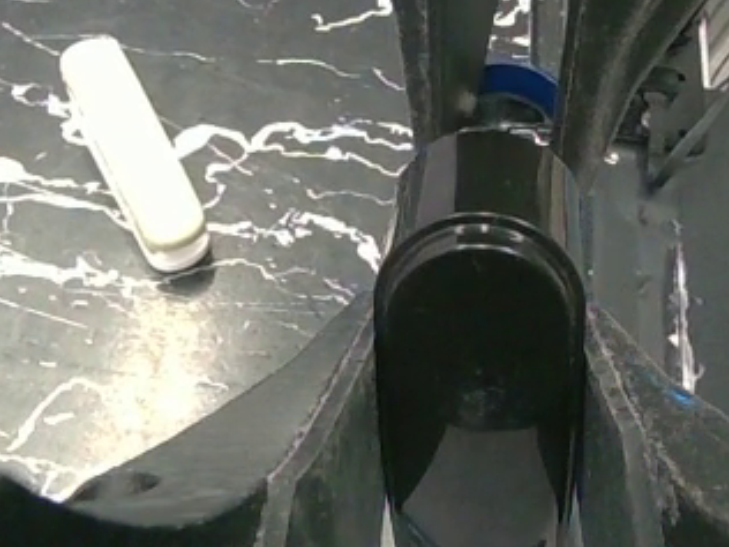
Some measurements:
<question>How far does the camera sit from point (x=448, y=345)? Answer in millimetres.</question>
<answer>115</answer>
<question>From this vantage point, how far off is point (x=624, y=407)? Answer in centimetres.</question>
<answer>9.6</answer>
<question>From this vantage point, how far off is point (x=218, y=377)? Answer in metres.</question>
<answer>0.419</answer>
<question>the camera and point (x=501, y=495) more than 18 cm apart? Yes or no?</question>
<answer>no</answer>
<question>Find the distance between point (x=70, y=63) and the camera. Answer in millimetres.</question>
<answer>419</answer>
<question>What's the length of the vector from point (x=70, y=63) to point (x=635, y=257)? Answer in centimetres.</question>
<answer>29.1</answer>
